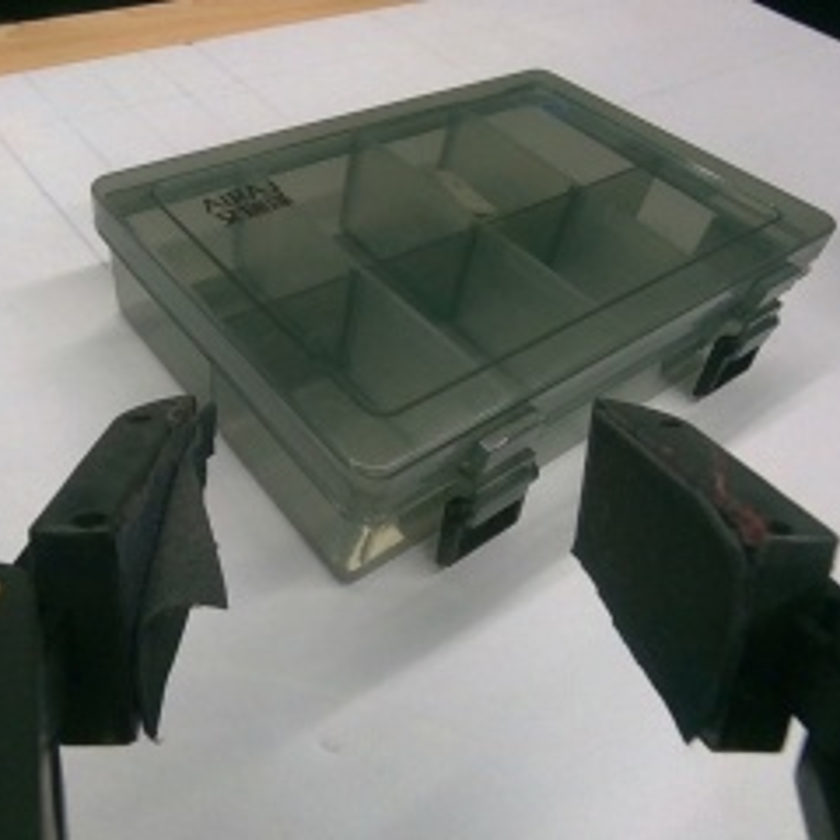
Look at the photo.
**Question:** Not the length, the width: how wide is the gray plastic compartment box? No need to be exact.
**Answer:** The gray plastic compartment box: about 207mm.

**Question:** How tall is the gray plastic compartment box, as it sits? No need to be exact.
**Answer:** I'd say 50mm.

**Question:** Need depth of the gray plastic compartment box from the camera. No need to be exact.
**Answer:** Approximately 205mm.

